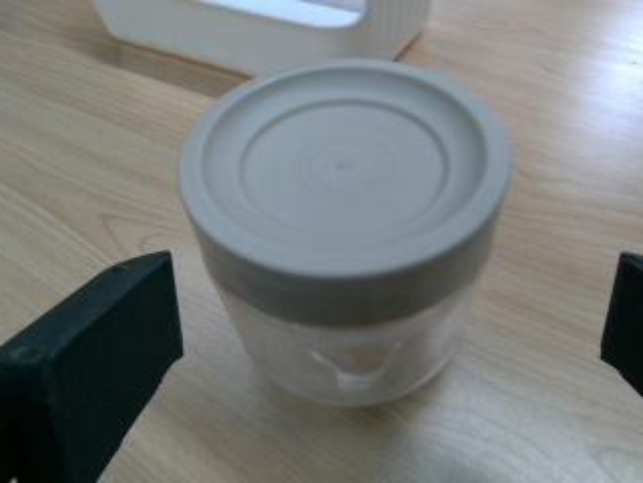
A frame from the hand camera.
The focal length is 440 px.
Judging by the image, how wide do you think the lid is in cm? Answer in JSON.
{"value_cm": 7.0}
